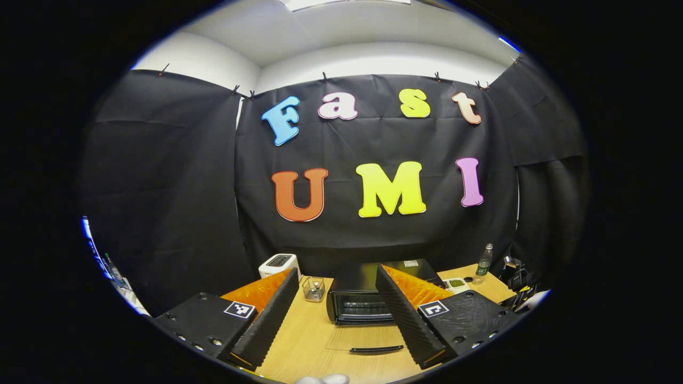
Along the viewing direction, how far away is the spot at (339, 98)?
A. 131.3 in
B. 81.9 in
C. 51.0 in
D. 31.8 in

D.

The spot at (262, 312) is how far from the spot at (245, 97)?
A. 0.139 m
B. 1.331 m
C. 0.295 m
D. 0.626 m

B.

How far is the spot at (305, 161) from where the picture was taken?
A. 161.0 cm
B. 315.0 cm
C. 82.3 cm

C.

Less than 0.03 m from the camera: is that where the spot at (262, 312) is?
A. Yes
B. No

B.

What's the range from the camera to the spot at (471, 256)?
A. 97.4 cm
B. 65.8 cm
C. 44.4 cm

B.

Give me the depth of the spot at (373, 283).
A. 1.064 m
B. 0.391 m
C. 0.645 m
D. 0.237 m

B.

